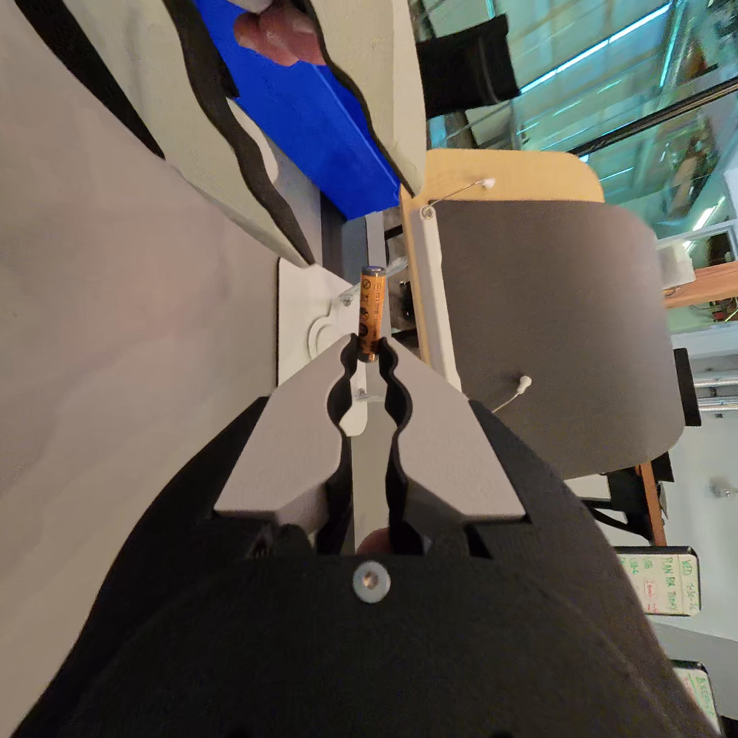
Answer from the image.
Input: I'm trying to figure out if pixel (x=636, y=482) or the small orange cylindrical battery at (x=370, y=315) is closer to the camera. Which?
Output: the small orange cylindrical battery at (x=370, y=315)
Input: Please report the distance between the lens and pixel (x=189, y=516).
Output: around 2.5 in
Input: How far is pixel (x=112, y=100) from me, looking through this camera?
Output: around 3.8 in
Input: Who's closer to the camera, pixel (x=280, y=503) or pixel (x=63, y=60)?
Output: pixel (x=280, y=503)
